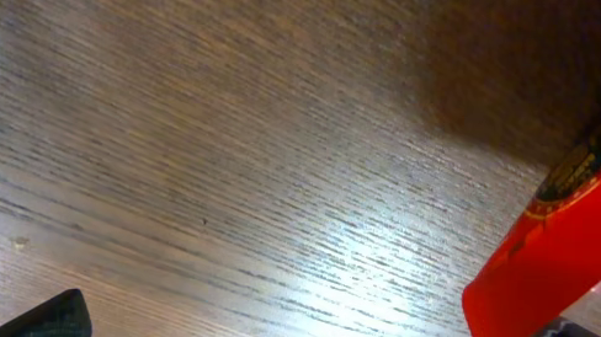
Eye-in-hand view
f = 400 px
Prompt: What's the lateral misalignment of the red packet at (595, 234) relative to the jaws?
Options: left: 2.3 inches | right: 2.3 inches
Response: right: 2.3 inches

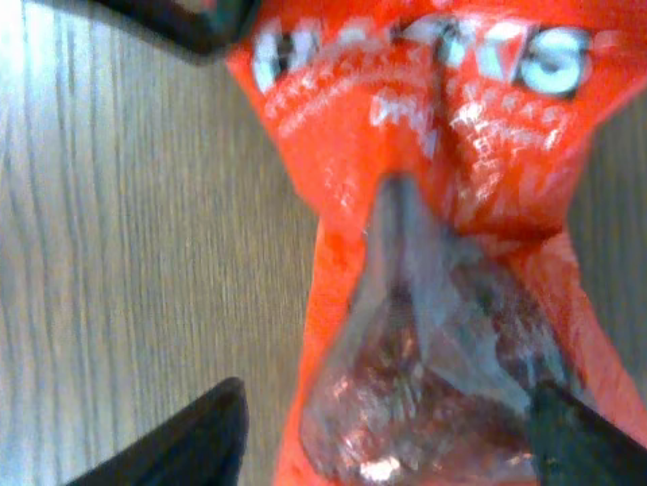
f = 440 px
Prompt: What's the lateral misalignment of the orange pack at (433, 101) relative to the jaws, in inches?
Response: right: 0.4 inches

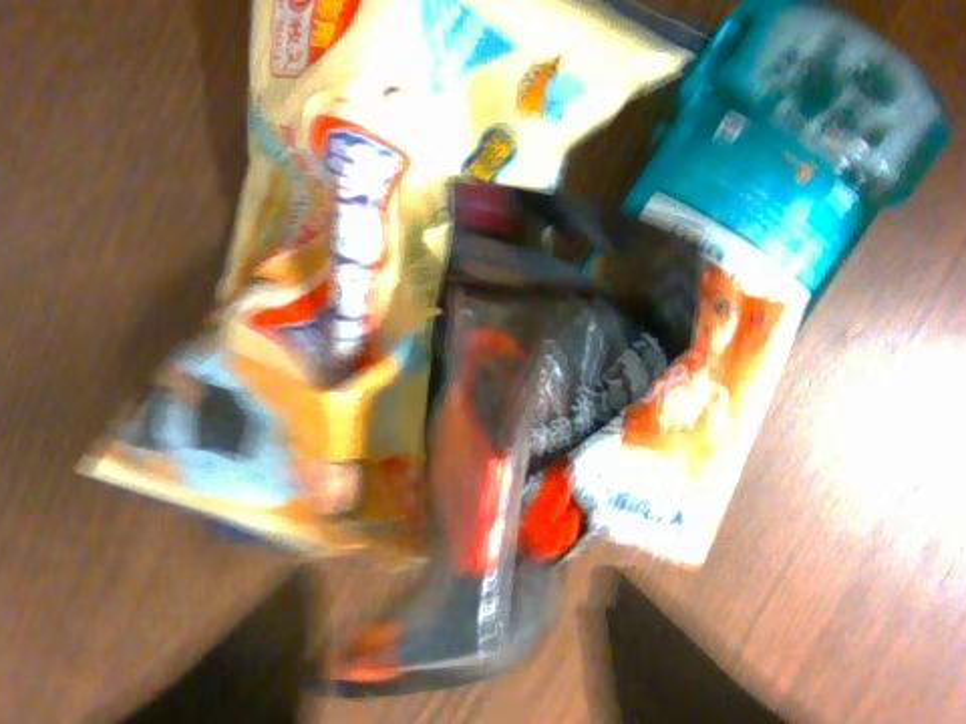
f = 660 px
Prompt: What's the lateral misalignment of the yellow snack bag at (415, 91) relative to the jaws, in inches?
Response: left: 0.4 inches

